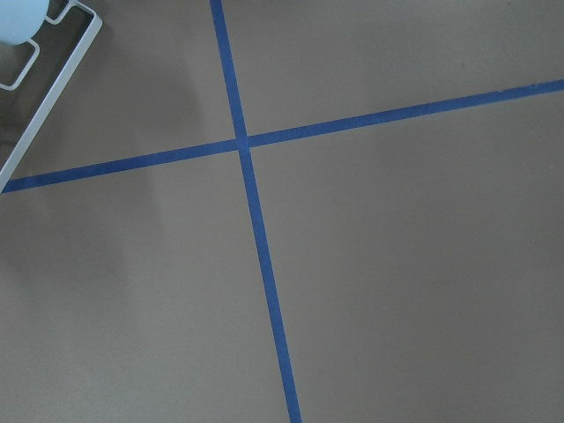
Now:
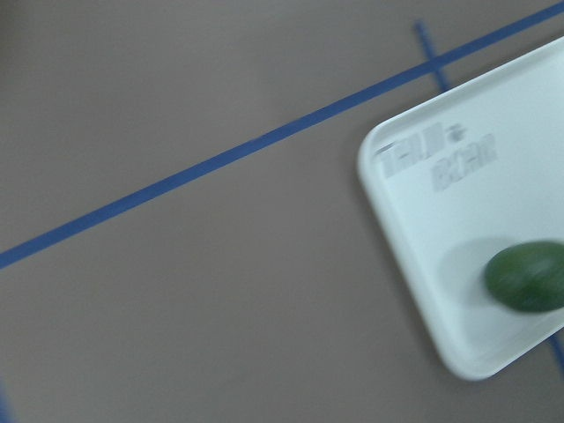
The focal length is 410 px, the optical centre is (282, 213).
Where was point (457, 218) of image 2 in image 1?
out of view
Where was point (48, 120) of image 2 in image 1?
[406, 24]
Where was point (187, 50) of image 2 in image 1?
out of view
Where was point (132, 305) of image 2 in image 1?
[427, 185]
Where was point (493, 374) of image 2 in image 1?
out of view
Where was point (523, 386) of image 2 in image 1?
out of view
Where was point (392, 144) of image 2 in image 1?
out of view
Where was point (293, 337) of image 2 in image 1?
[541, 252]
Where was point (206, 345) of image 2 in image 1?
[472, 234]
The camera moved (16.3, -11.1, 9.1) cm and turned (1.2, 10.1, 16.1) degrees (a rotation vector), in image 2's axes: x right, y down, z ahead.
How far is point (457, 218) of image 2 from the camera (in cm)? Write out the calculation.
Match in image 1: out of view, so can't triangulate
Depth ≈ 34.3 cm
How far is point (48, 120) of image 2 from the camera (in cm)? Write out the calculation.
Match in image 1: (406, 24)
Lens distortion: small
With the camera's turn undone = (406, 24) rotated by (-1.2, -10.1, -16.1) degrees = (277, 23)
Shift in x = 277 - 48 = 229 px
Pixels from centre = 277 - 282 = -5 px
Depth = (focal length · move right - pixels from centre · move ahead) / shift = (410 · 16.3 - (-5) · 9.1) / 229 = (6683 - (-45.5)) / 229 = 6728.5 / 229 = 29.4 cm
